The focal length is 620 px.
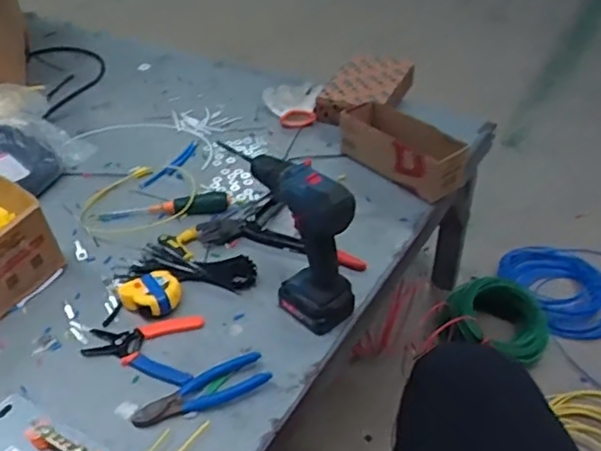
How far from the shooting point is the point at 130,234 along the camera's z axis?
40.67 inches

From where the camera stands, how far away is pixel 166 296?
879mm

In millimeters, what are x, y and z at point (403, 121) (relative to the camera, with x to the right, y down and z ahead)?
(217, -218, 1306)

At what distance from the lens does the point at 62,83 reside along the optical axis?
153.4 centimetres

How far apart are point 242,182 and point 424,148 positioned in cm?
38.2

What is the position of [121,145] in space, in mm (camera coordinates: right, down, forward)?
(-367, -163, 1275)

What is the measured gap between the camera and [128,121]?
139.4 centimetres

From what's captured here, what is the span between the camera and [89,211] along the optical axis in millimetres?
1092

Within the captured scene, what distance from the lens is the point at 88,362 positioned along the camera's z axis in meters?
0.818

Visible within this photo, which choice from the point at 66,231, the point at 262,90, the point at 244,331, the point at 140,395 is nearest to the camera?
the point at 140,395

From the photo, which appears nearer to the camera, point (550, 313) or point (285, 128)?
point (285, 128)

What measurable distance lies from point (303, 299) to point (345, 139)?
490mm

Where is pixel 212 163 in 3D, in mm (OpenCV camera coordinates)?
(-175, -122, 1233)

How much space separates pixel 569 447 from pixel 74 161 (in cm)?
99.2

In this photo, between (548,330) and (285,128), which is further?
(548,330)

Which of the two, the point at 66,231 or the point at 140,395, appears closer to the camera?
the point at 140,395

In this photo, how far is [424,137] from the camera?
1247 mm

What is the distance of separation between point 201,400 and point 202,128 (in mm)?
722

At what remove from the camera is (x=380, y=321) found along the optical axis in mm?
1417

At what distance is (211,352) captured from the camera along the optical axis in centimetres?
83.3

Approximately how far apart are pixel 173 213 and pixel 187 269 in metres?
0.170

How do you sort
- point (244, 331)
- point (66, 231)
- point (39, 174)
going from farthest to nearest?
1. point (39, 174)
2. point (66, 231)
3. point (244, 331)

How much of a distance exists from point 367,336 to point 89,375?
2.438 feet
